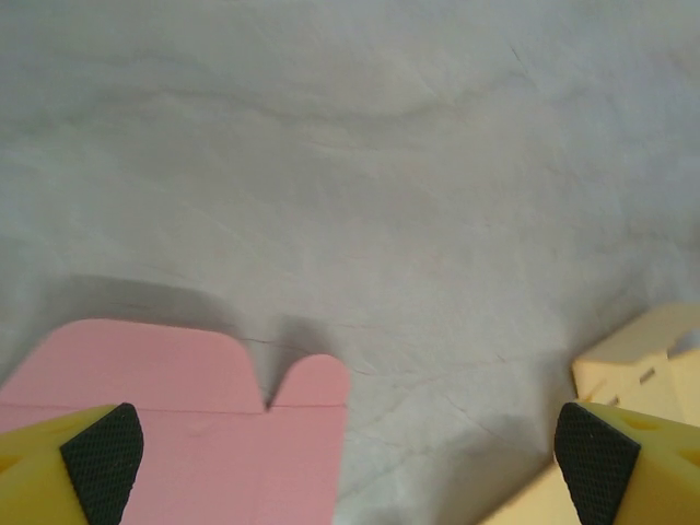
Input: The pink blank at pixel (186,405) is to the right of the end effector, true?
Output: No
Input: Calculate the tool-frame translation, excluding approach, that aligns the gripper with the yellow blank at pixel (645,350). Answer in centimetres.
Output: Right: 18.6 cm; down: 9.1 cm
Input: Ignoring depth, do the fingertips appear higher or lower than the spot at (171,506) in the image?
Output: Higher
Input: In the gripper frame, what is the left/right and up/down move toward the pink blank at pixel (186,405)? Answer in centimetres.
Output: Left: 6.4 cm; down: 5.5 cm
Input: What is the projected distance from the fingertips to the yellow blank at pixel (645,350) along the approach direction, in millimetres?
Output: About 144 mm
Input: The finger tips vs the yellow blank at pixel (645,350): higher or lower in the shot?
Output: Lower
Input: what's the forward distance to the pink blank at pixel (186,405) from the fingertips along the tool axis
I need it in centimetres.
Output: About 6.3 cm
